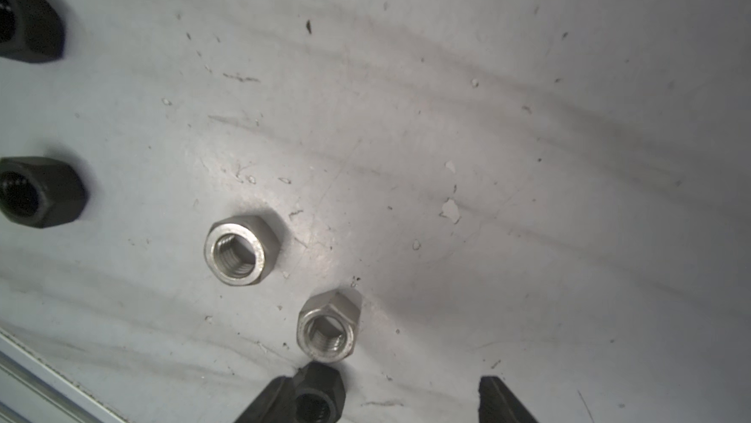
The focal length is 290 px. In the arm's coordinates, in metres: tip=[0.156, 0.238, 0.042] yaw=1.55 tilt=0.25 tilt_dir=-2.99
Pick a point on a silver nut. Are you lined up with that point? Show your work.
Silver nut: at (328, 325)
Spot straight below the gripper: (391, 341)
Error right in the image ≈ -0.026 m
Error up in the image ≈ 0.007 m
Image right, in the arm's axes = (cos(yaw), sin(yaw)) = (cos(1.55), sin(1.55)) = (0.021, 1.000)
Image up, in the arm's axes = (-sin(yaw), cos(yaw)) = (-1.000, 0.021)
Move = error right · image right + error up · image up = -0.026 · (0.021, 1.000) + 0.007 · (-1.000, 0.021) = (-0.008, -0.026) m
Target = tip + move = (0.156, 0.238) + (-0.008, -0.026) = (0.148, 0.212) m
Distance to move = √((-0.008)² + (-0.026)²) = 0.027 m
Lined up (within 0.02 m)? 0.027 ≥ 0.02, so no
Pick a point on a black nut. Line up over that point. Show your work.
Black nut: at (317, 402)
Spot straight below the gripper: (391, 341)
Error right in the image ≈ -0.031 m
Error up in the image ≈ -0.024 m
Image right, in the arm's axes = (cos(yaw), sin(yaw)) = (cos(1.55), sin(1.55)) = (0.021, 1.000)
Image up, in the arm's axes = (-sin(yaw), cos(yaw)) = (-1.000, 0.021)
Move = error right · image right + error up · image up = -0.031 · (0.021, 1.000) + (-0.024) · (-1.000, 0.021) = (0.023, -0.032) m
Target = tip + move = (0.156, 0.238) + (0.023, -0.032) = (0.179, 0.206) m
Distance to move = √(0.023² + (-0.032)²) = 0.039 m
Already lined up (within 0.02 m)? 0.039 ≥ 0.02, so no
